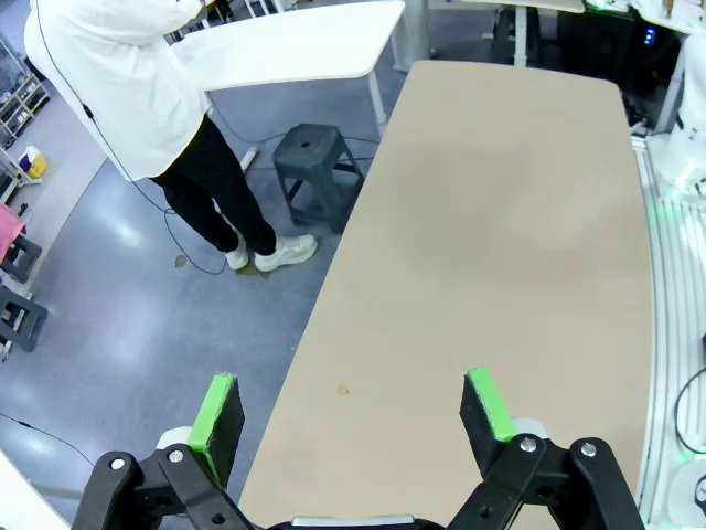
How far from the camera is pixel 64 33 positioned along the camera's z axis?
2.240 feet

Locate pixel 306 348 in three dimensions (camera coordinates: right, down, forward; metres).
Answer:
(-0.080, 0.131, 0.677)

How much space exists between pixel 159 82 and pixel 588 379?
1.250m

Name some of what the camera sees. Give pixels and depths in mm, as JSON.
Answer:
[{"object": "beige table", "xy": [496, 221], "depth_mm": 718}]

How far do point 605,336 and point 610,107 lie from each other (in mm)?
629

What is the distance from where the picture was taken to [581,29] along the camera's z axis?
59.92 inches

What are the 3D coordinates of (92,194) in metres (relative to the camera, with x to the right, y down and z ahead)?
(-2.108, -0.622, 2.729)

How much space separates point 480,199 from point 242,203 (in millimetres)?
1034

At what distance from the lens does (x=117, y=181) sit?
2.705 meters

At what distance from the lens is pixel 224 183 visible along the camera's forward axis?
1.398 metres

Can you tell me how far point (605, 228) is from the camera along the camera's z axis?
2.151 ft

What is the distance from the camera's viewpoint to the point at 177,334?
6.042 feet

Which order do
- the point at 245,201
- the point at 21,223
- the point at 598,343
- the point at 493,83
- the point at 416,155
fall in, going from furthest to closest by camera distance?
the point at 21,223 > the point at 245,201 > the point at 493,83 > the point at 416,155 > the point at 598,343

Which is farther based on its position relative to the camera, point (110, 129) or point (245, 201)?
point (245, 201)

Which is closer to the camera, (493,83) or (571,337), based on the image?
(571,337)

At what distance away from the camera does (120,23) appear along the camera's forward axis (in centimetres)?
72.4

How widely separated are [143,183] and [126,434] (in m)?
1.757

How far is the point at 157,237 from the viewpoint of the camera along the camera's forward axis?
2.229m
